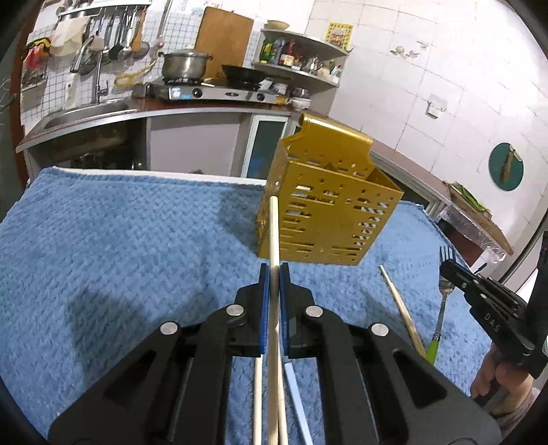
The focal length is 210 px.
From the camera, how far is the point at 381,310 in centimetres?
23.6

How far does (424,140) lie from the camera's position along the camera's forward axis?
3.926 feet

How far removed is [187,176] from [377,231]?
33.2cm

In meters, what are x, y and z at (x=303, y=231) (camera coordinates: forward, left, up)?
(0.240, -0.034, -0.015)

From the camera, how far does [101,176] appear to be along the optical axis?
28.1 centimetres

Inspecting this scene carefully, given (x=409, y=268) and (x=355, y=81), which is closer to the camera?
(x=409, y=268)

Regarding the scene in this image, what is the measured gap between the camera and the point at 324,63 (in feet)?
4.553

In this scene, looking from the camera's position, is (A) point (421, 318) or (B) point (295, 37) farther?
(B) point (295, 37)

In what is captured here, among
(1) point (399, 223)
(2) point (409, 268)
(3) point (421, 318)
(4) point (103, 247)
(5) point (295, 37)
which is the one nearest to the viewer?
(4) point (103, 247)

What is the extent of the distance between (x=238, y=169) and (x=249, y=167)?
0.286 ft

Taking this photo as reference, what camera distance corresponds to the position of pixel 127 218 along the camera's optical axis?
242 millimetres

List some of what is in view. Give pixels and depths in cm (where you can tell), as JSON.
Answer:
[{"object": "fork", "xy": [444, 301]}, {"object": "yellow caddy", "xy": [329, 209], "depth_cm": 22.3}, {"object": "blue towel", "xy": [120, 240], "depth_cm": 21.2}, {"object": "pale chopstick", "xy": [273, 233]}]

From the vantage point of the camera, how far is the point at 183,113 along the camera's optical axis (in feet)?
2.786

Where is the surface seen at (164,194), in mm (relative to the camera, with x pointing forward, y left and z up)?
(301, 171, 37)

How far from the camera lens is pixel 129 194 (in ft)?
0.911

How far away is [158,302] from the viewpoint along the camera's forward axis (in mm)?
174

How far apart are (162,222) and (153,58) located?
130.9cm

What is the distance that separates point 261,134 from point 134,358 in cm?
131.8
